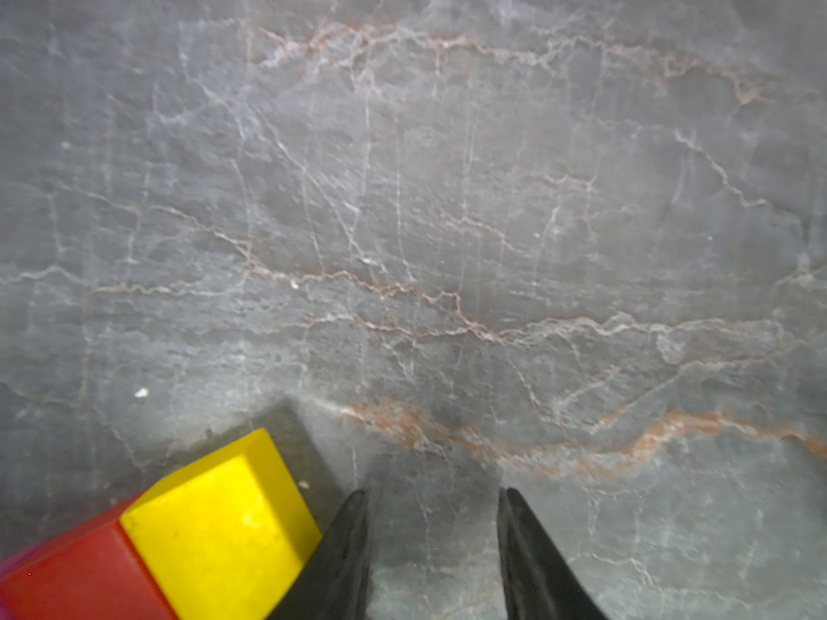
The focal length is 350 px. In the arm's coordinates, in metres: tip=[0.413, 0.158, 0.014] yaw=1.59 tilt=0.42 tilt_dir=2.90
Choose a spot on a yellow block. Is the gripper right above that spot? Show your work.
Yellow block: pixel (223, 528)
Going straight down, the gripper lands at: (435, 496)
Error right in the picture ≈ -0.051 m
Error up in the picture ≈ 0.004 m
Picture right, in the arm's axes = (cos(yaw), sin(yaw)) = (cos(1.59), sin(1.59)) = (-0.019, 1.000)
Picture up, in the arm's axes = (-sin(yaw), cos(yaw)) = (-1.000, -0.019)
Move = error right × picture right + error up × picture up = -0.051 × (-0.019, 1.000) + 0.004 × (-1.000, -0.019) = (-0.003, -0.051) m
Goal = tip + move = (0.413, 0.158) + (-0.003, -0.051) = (0.410, 0.107) m
Distance to move = √((-0.003)² + (-0.051)²) = 0.051 m
Lined up (within 0.02 m)? 0.051 ≥ 0.02, so no
